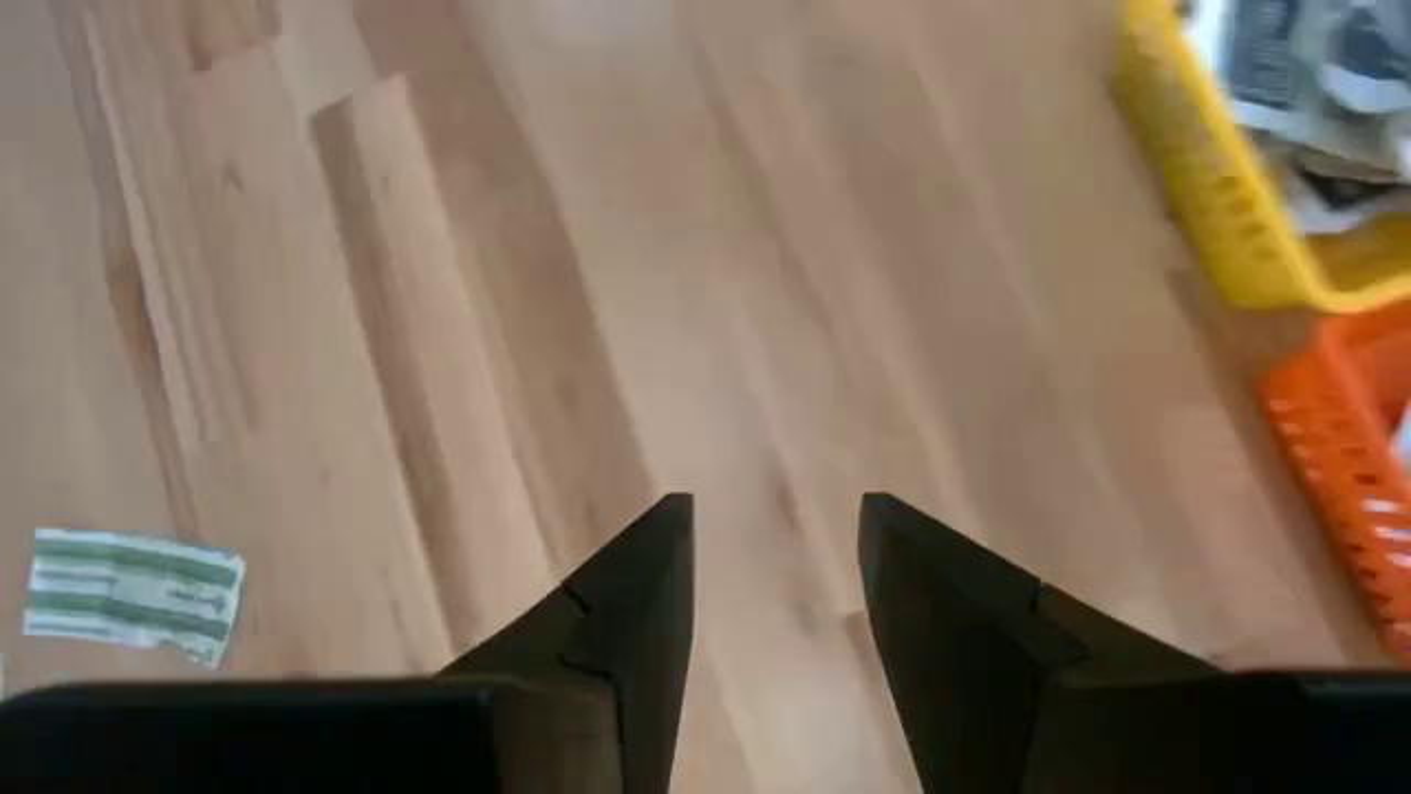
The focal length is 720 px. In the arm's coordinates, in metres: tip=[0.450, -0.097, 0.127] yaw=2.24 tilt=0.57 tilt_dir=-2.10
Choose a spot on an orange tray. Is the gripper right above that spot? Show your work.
Orange tray: at (1334, 389)
Where the gripper would land: (836, 520)
Gap right in the image ≈ 0.122 m
Gap up in the image ≈ 0.031 m
Image right, in the arm's axes = (cos(yaw), sin(yaw)) = (cos(2.24), sin(2.24)) = (-0.620, 0.784)
Image up, in the arm's axes = (-sin(yaw), cos(yaw)) = (-0.784, -0.620)
Move = gap right × image right + gap up × image up = 0.122 × (-0.620, 0.784) + 0.031 × (-0.784, -0.620) = (-0.100, 0.076) m
Goal = tip + move = (0.450, -0.097) + (-0.100, 0.076) = (0.350, -0.021) m
Distance to move = √((-0.100)² + 0.076²) = 0.126 m
Lined up (within 0.02 m)? 0.126 ≥ 0.02, so no
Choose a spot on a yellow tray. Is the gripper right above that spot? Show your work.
Yellow tray: at (1275, 267)
Where the gripper would land: (836, 520)
Gap right in the image ≈ 0.114 m
Gap up in the image ≈ 0.062 m
Image right, in the arm's axes = (cos(yaw), sin(yaw)) = (cos(2.24), sin(2.24)) = (-0.620, 0.784)
Image up, in the arm's axes = (-sin(yaw), cos(yaw)) = (-0.784, -0.620)
Move = gap right × image right + gap up × image up = 0.114 × (-0.620, 0.784) + 0.062 × (-0.784, -0.620) = (-0.119, 0.051) m
Goal = tip + move = (0.450, -0.097) + (-0.119, 0.051) = (0.331, -0.046) m
Distance to move = √((-0.119)² + 0.051²) = 0.129 m
Lined up (within 0.02 m)? 0.129 ≥ 0.02, so no
